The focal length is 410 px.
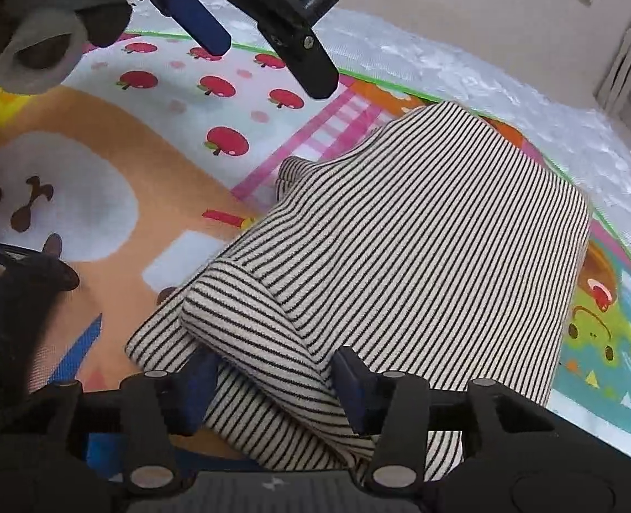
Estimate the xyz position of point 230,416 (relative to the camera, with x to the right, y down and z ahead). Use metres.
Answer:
(-0.032, 0.062, 0.149)

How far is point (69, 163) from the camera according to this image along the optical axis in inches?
8.55

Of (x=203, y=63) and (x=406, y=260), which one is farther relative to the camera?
(x=203, y=63)

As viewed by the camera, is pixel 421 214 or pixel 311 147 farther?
pixel 311 147

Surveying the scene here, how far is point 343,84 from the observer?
1.250ft

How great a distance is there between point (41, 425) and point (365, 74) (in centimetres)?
45.2

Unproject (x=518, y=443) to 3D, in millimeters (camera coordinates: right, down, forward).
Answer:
(37, 33, 62)

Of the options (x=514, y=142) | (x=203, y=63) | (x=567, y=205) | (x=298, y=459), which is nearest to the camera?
(x=298, y=459)

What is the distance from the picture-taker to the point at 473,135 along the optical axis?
0.296m

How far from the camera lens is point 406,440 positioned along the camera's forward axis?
0.069m

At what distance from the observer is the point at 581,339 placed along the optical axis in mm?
262

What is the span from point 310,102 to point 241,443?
28.4 centimetres

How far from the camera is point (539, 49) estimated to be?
1.272 meters

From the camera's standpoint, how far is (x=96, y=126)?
0.240 meters

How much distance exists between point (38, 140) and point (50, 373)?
6.40 inches

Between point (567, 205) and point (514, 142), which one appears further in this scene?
point (514, 142)

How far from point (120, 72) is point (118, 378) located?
0.799ft

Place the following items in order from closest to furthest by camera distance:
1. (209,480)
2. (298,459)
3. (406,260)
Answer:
(209,480)
(298,459)
(406,260)

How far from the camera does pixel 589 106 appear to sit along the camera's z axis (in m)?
1.172

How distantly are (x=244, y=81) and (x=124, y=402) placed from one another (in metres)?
0.314

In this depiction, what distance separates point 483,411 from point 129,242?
186 millimetres

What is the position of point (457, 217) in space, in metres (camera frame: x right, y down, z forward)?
(0.083, -0.022, 0.230)

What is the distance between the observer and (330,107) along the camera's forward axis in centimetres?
34.6
